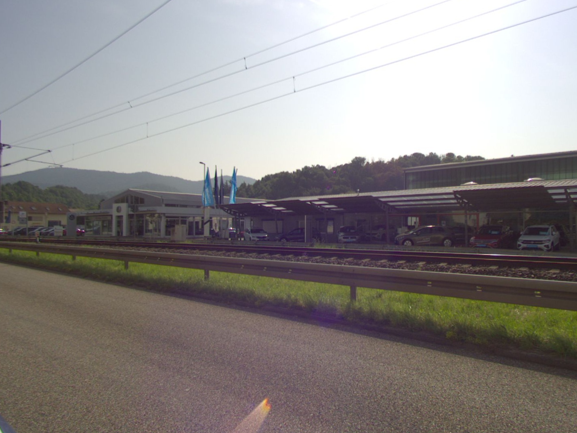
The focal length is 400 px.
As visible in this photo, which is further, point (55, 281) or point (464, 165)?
point (464, 165)

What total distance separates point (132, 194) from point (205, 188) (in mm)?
19486

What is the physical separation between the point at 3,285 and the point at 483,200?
2520 centimetres

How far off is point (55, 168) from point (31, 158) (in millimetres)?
1803

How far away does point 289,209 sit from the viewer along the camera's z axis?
37872 mm

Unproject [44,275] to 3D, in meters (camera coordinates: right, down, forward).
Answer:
(-7.46, 1.77, 12.80)

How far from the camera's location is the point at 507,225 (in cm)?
4873

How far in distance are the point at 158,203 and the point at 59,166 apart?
20031 mm

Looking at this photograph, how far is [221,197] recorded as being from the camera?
1806 inches

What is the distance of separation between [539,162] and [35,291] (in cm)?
4045

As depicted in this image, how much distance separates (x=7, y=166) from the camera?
105 feet

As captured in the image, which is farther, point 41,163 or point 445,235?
point 41,163

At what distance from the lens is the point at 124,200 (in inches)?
2422

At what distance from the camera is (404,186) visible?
4594cm

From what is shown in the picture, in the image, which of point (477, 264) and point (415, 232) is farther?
point (415, 232)

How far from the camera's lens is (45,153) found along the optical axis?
34.0 m

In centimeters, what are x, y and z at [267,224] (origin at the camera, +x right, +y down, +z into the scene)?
(-217, 85, 4292)

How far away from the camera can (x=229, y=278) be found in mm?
10016

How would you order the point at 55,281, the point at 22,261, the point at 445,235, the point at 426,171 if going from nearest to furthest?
the point at 55,281
the point at 22,261
the point at 445,235
the point at 426,171

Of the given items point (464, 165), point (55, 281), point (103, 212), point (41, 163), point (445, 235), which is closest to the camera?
point (55, 281)

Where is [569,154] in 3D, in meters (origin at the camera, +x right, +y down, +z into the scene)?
(25.26, -5.41, 34.80)

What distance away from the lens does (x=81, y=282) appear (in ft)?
36.2

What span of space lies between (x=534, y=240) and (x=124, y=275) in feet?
69.1
